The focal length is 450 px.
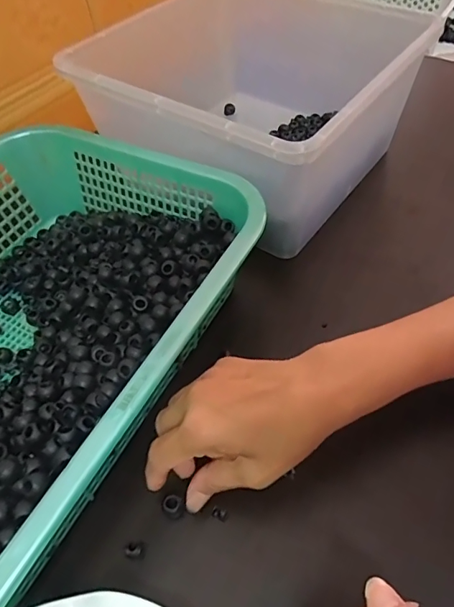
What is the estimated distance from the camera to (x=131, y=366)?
334mm

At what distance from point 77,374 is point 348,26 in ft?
1.632

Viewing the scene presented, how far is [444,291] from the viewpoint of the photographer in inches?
17.54

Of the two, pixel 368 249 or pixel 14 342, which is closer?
pixel 14 342

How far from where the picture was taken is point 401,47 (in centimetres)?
51.1

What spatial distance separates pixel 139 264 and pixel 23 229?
167mm

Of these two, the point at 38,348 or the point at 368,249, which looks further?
the point at 368,249

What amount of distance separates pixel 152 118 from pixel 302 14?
0.286 metres

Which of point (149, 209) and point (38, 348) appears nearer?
point (38, 348)

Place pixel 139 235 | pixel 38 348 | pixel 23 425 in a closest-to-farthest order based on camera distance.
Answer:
pixel 23 425, pixel 38 348, pixel 139 235

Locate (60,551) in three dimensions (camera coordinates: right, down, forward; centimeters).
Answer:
(-10.7, 16.0, 29.9)

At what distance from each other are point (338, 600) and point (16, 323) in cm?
35.0

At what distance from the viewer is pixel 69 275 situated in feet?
1.488

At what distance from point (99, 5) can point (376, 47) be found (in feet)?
1.131

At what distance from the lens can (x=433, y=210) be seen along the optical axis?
1.610 ft

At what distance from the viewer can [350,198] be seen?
508 mm

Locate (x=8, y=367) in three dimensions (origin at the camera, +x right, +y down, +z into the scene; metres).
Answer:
(-0.187, 0.054, 0.399)

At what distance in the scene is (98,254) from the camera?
44.5 centimetres

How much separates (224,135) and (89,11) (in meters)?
0.337

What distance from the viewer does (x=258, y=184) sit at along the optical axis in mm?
388

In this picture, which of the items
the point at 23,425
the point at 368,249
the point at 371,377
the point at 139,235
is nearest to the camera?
the point at 371,377

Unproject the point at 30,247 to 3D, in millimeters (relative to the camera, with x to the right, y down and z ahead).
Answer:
(-205, -59, 483)

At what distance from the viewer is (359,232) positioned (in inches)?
18.88
